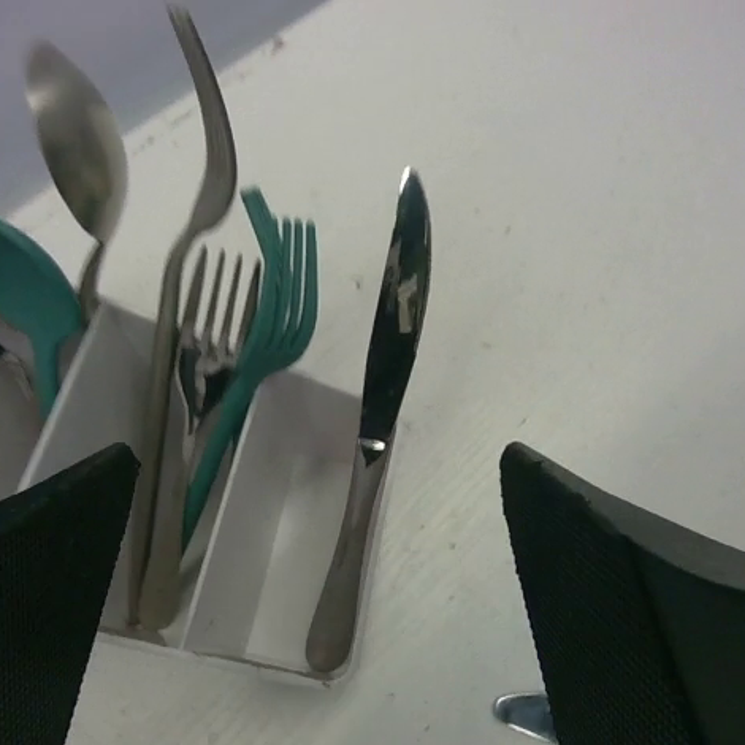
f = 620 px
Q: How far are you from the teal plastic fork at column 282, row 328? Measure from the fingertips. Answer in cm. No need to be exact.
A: 5 cm.
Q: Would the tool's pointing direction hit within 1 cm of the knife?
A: No.
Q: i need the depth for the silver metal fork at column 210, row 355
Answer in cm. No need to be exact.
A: 20 cm.
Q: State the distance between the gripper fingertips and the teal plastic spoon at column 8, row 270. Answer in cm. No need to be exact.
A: 10 cm.
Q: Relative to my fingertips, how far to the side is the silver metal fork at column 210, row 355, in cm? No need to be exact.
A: Left by 3 cm.
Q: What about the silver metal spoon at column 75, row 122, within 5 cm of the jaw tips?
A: No.
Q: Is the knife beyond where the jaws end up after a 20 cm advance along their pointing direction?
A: No.
